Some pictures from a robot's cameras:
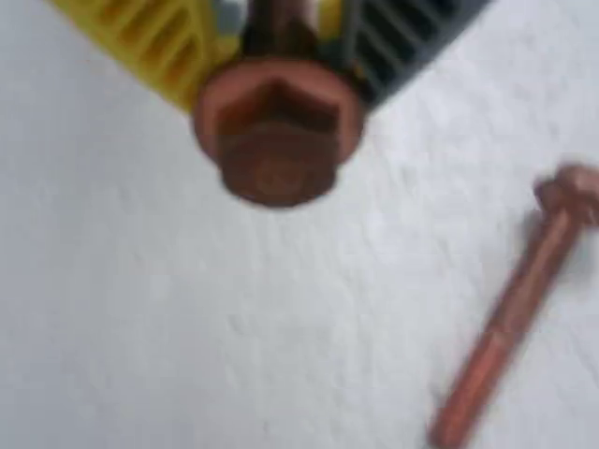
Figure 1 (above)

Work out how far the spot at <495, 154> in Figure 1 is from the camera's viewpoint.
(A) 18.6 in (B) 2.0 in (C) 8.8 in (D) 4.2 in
C
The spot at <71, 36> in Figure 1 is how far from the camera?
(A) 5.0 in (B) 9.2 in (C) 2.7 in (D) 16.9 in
B
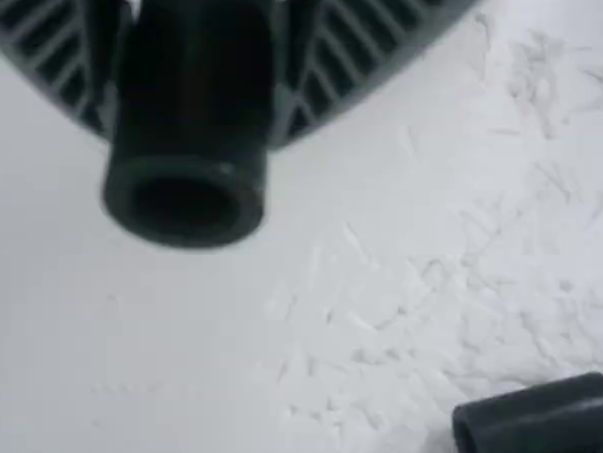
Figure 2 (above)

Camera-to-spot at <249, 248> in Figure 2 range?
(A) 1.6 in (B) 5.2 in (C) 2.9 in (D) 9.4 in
D
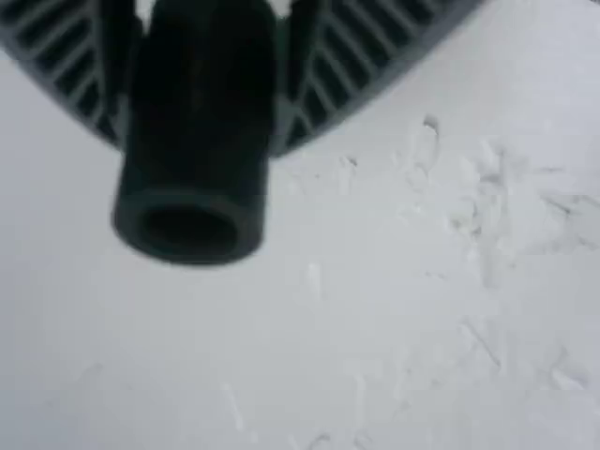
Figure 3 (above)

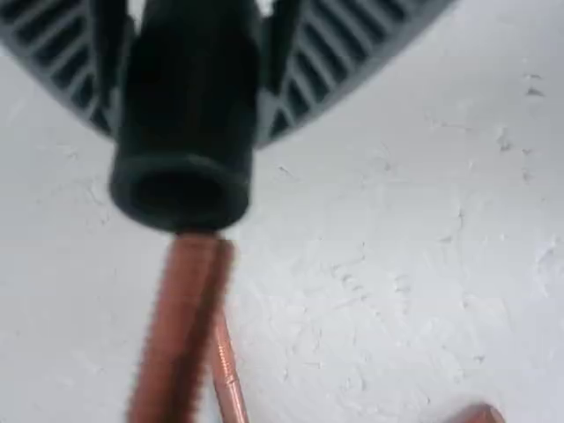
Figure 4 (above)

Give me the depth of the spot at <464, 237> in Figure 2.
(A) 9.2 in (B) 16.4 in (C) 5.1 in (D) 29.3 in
A
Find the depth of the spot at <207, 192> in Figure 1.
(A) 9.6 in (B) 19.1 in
A
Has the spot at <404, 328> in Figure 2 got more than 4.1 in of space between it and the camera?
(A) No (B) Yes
B
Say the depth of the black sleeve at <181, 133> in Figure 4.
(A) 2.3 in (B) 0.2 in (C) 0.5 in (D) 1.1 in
A
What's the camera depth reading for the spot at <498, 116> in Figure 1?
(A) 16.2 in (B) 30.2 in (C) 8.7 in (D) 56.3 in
C
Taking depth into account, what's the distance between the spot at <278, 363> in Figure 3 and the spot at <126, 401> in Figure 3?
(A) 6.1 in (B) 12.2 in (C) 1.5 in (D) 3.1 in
D
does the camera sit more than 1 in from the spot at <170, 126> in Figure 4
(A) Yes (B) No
A
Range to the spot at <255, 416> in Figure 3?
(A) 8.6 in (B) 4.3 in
A
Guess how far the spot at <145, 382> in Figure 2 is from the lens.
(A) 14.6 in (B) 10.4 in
B
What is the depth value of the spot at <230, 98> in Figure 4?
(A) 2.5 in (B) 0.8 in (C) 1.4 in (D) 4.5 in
A
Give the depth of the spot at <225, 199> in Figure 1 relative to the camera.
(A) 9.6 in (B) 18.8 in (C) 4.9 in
A
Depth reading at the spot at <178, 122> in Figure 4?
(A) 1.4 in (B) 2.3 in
B
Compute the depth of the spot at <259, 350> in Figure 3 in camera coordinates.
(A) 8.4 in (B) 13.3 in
A
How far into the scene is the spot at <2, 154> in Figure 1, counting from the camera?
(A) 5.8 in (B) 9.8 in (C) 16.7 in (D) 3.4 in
B
